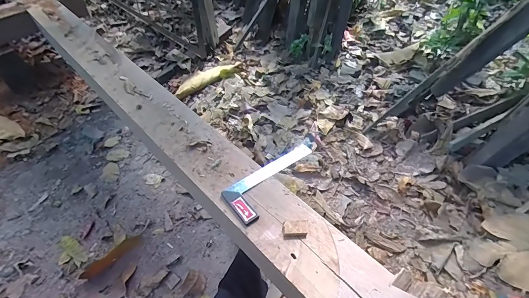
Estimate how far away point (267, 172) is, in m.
0.832
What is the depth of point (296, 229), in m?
0.699
